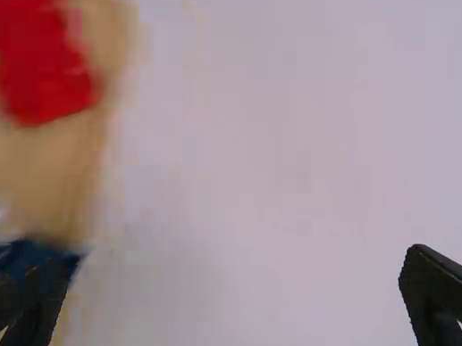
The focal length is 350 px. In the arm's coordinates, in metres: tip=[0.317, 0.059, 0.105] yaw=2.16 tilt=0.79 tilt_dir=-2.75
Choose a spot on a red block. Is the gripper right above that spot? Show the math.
Red block: pixel (38, 56)
Where the gripper would land: (191, 259)
Offset right in the image ≈ -0.106 m
Offset up in the image ≈ 0.126 m
Image right, in the arm's axes = (cos(yaw), sin(yaw)) = (cos(2.16), sin(2.16)) = (-0.556, 0.831)
Image up, in the arm's axes = (-sin(yaw), cos(yaw)) = (-0.831, -0.556)
Move = offset right × image right + offset up × image up = -0.106 × (-0.556, 0.831) + 0.126 × (-0.831, -0.556) = (-0.046, -0.158) m
New position = tip + move = (0.317, 0.059) + (-0.046, -0.158) = (0.271, -0.099) m
Distance to move = √((-0.046)² + (-0.158)²) = 0.165 m
Lined up (within 0.02 m)? 0.165 ≥ 0.02, so no
